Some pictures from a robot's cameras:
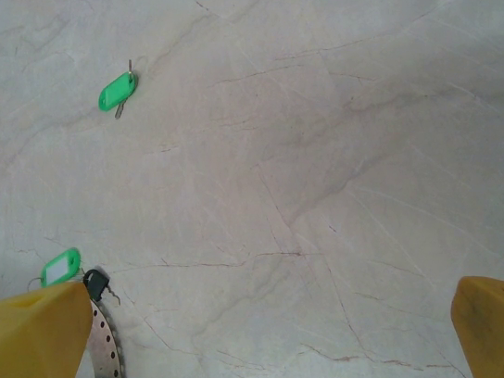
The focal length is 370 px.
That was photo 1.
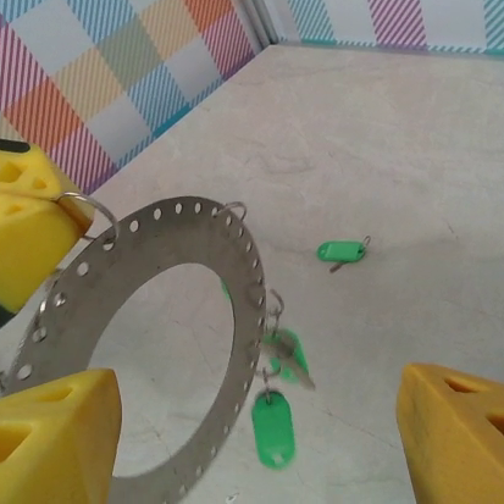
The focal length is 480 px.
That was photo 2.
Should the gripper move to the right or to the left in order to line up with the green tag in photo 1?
left
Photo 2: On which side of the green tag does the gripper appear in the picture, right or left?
left
